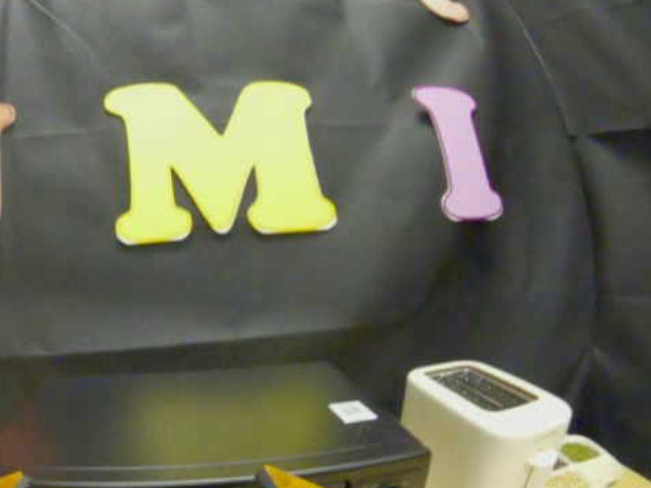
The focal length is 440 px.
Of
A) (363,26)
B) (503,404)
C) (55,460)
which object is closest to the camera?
(55,460)

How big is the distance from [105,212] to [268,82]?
1.246ft

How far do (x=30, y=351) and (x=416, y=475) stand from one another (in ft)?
1.707

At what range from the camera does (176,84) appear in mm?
662

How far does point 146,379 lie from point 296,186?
0.418 metres

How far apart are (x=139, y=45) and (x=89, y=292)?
0.491 meters

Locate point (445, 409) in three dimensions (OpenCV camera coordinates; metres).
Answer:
(0.138, 0.182, 0.426)

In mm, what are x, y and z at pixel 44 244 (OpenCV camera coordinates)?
(-382, -11, 527)

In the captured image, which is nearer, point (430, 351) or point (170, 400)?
point (170, 400)

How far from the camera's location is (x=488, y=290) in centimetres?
82.6

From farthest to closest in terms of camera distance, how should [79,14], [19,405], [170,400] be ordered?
[79,14] → [19,405] → [170,400]

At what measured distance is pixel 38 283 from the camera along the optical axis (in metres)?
0.513

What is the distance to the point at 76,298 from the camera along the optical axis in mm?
530

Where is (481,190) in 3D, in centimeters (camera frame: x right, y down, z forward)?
(31.1, -12.4, 82.1)

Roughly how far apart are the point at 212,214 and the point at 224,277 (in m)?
0.109

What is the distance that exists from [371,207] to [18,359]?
1.981ft

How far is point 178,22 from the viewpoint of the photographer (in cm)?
68.4

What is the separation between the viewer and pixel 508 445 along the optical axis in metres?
0.343

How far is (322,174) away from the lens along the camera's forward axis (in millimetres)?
720

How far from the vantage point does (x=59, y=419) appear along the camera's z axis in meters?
0.276

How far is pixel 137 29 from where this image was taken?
25.67 inches

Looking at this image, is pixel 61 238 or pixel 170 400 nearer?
pixel 170 400

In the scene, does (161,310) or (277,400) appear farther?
(161,310)
